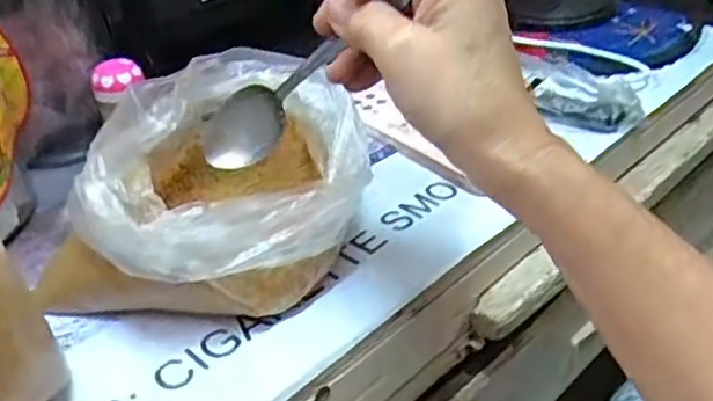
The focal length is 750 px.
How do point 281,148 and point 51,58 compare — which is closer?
point 281,148

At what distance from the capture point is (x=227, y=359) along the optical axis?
15.08 inches

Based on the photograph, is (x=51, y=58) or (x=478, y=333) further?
(x=51, y=58)

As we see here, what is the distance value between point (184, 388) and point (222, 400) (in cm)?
2.2

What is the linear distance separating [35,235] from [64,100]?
0.409 feet

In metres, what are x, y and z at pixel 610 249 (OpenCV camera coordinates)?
(0.103, 0.020, 0.302)

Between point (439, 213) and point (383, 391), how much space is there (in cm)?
11.6

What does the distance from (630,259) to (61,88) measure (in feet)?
1.409

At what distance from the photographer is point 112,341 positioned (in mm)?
400

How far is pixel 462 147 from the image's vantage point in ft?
1.017

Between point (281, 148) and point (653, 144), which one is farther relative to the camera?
point (653, 144)

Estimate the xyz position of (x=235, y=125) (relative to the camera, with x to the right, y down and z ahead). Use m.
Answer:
(-0.069, -0.043, 0.427)

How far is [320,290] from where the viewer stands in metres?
0.423

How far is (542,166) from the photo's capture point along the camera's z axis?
299 millimetres

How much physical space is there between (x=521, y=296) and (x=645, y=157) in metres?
0.179

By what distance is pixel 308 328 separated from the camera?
39.7 centimetres

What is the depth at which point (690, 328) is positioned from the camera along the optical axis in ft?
0.965

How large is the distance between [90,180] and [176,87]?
3.37 inches

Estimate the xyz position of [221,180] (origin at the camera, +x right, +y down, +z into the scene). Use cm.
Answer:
(-8.9, -1.3, 49.5)

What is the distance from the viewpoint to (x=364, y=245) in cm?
45.2

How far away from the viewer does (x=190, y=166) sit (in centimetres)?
49.4

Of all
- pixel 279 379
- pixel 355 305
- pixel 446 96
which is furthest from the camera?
pixel 355 305

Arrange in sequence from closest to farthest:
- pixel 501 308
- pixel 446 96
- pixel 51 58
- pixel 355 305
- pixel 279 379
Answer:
pixel 446 96, pixel 279 379, pixel 355 305, pixel 501 308, pixel 51 58
